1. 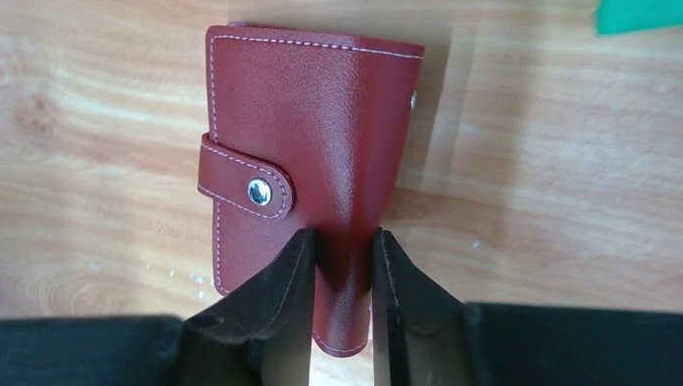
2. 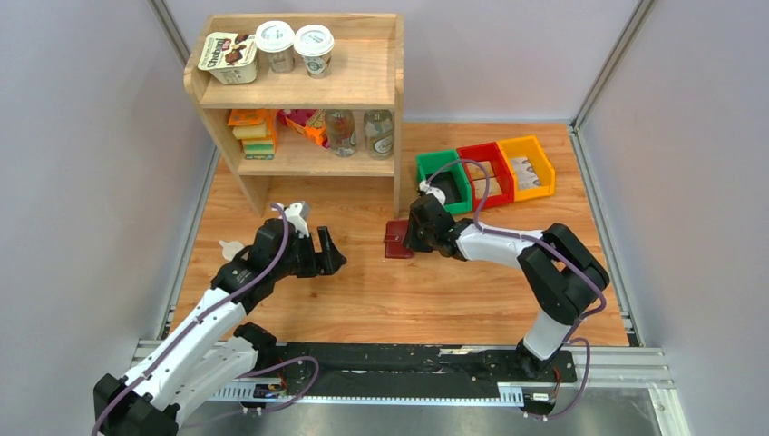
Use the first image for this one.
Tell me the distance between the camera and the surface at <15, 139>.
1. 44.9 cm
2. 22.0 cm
2.
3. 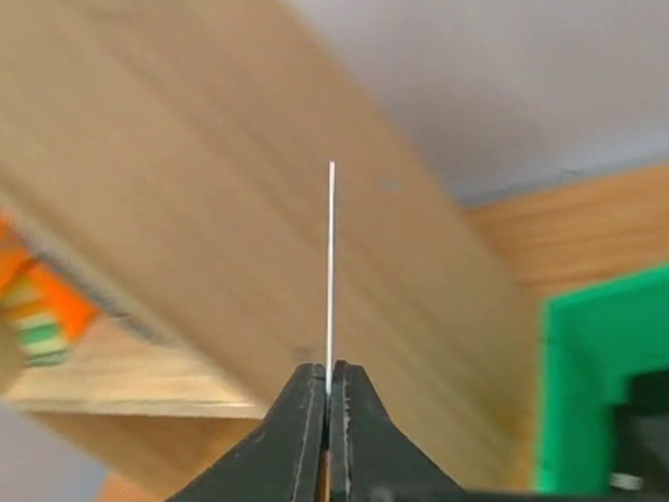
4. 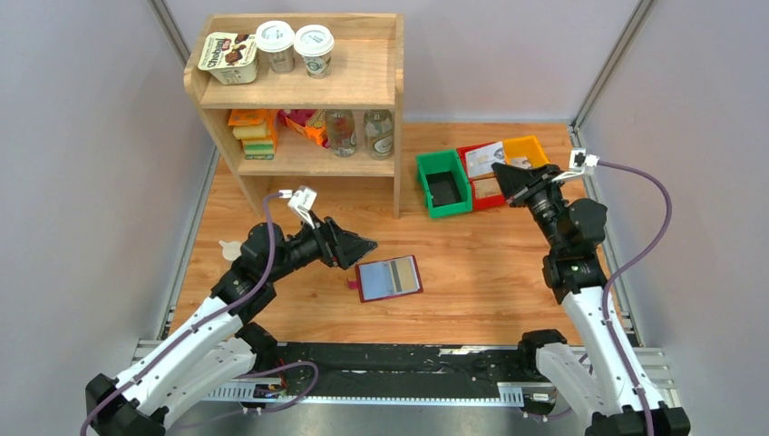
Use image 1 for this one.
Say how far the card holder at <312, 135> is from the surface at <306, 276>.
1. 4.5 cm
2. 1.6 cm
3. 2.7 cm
1.
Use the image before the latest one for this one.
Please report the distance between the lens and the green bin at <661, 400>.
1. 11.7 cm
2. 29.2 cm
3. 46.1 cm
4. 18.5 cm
3.
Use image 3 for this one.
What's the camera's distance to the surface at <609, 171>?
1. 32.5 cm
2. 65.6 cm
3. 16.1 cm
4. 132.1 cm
2.
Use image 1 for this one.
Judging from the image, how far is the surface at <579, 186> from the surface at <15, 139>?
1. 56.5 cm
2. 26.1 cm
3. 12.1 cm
2.
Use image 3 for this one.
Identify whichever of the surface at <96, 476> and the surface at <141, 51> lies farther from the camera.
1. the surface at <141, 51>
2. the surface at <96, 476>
2.
